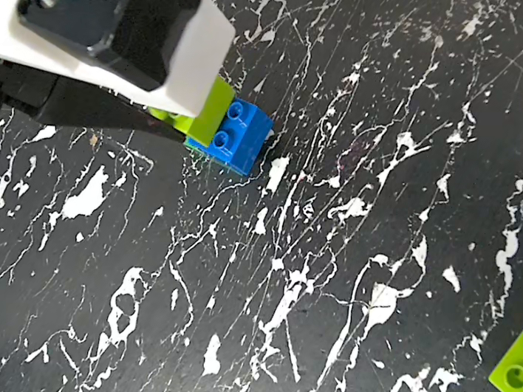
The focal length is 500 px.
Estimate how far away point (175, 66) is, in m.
0.134
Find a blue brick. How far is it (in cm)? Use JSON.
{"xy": [236, 148], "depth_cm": 25.9}
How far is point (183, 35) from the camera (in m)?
0.133
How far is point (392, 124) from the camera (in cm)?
27.0
